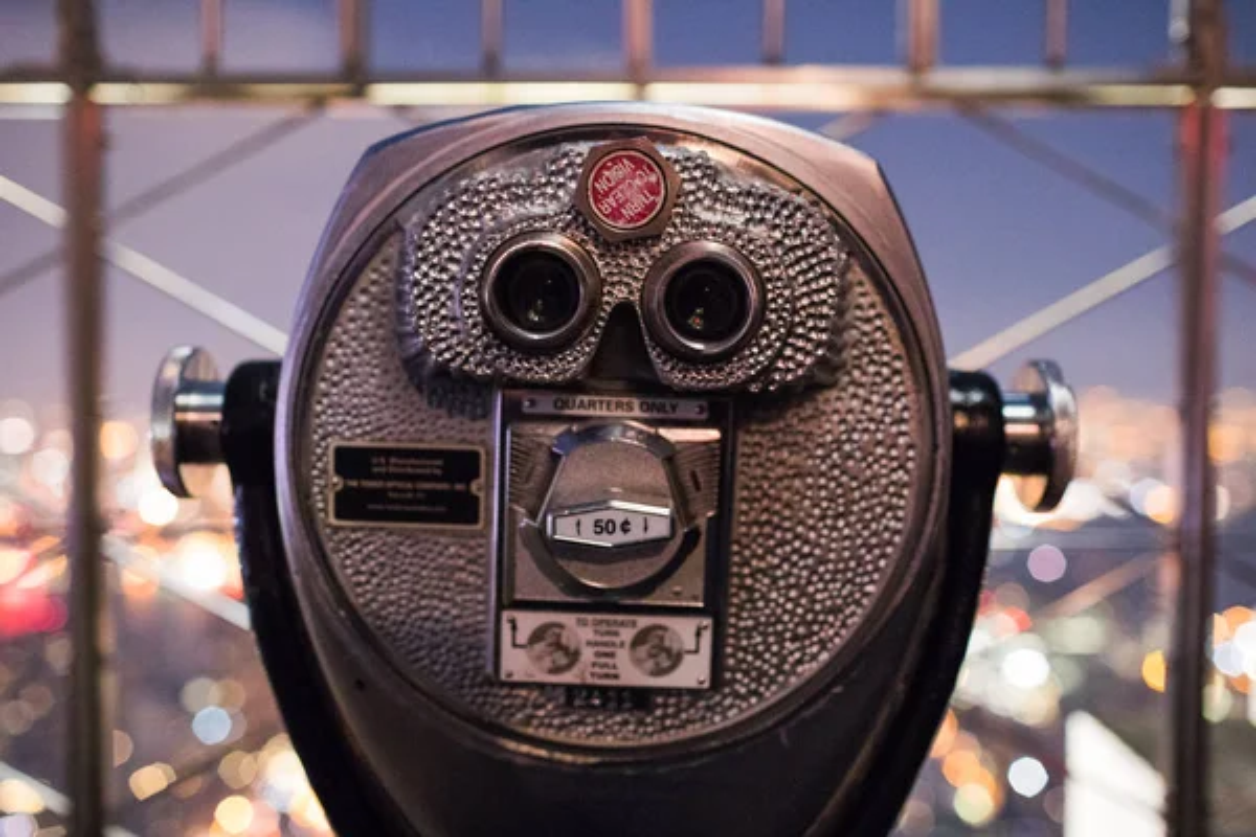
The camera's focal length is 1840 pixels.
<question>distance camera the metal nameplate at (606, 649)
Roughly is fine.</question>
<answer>756 mm</answer>
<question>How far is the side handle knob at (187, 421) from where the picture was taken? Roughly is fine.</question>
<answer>817 mm</answer>
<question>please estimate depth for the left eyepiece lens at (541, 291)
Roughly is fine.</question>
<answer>750 mm</answer>
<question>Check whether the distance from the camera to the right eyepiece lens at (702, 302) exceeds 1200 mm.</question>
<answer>No</answer>
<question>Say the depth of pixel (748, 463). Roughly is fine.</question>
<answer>753 mm</answer>
